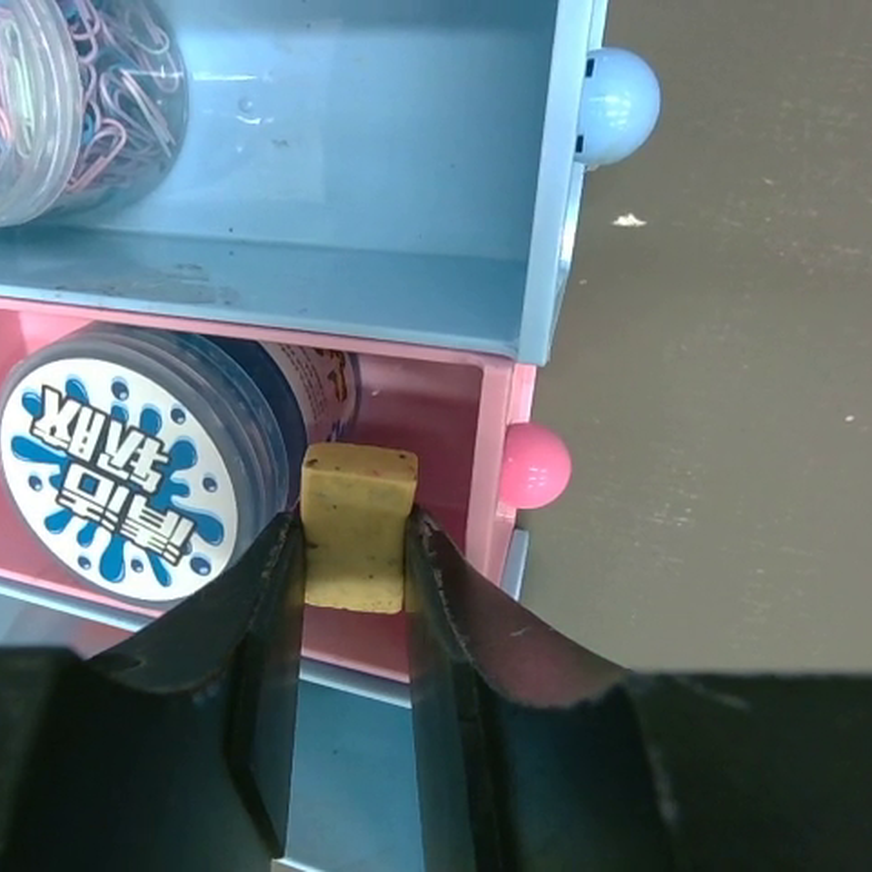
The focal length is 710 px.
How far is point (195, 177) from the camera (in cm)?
19.1
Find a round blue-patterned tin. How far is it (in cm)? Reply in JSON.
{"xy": [148, 445], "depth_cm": 14.4}
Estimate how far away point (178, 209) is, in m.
0.196
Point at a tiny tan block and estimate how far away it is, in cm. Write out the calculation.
Location: (358, 491)
Edges: (345, 607), (363, 445)
Size in the image = sqrt((363 - 345)^2 + (607 - 445)^2) = 163 px
True size: about 3.3 cm
Distance from the camera = focal length * true size / size in the image = 710 * 3.3 / 163 = 14.4 cm
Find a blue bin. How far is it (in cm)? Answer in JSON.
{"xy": [395, 200], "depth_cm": 17.7}
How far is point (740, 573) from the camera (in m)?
0.190
